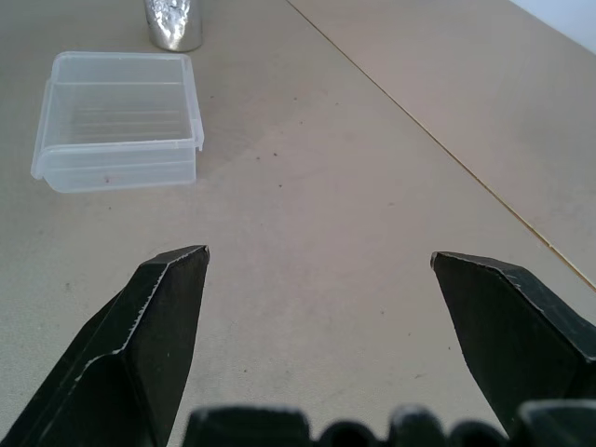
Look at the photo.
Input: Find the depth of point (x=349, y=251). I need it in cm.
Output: Maybe 26.9 centimeters.
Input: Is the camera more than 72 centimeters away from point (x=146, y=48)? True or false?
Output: false
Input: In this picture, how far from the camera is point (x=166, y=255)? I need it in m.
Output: Looks like 0.086 meters.
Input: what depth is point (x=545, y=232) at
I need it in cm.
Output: Looks like 31.6 centimeters.
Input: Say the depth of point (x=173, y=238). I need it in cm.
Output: I'd say 24.9 centimeters.
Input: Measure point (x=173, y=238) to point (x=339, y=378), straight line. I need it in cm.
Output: approx 14.0 centimeters
